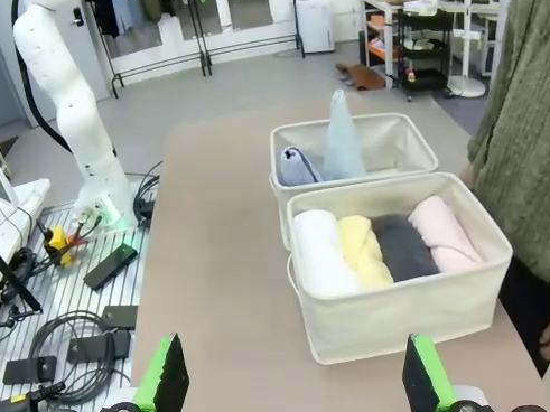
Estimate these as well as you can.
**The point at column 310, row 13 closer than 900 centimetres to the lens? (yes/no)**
yes

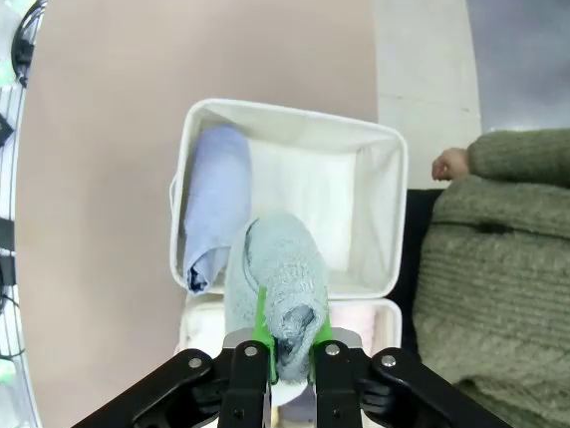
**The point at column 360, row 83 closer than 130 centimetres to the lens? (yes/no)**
yes

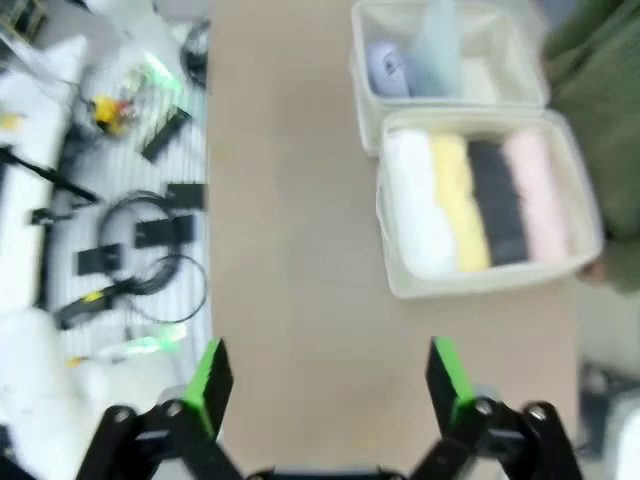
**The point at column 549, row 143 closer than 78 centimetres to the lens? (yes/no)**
yes

